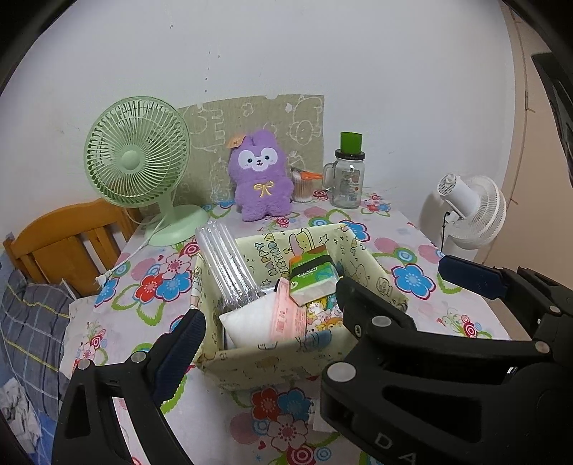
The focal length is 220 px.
How do the point at <448, 307> and the point at <276, 205> compare, which is closer to the camera?
The point at <448, 307>.
how far the point at <122, 223> from the point at <282, 64>
61.5 cm.
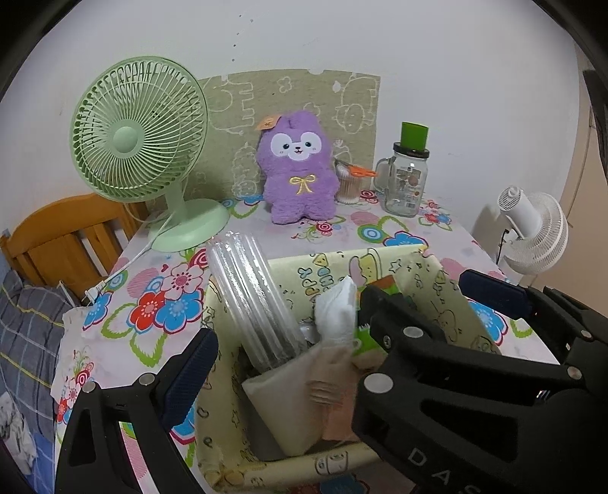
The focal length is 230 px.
How do the point at <211, 296> and the point at <442, 146> compare, which is closer to the camera?
The point at <211, 296>.
how far the point at <259, 148> from the point at <149, 290>
30.6 cm.
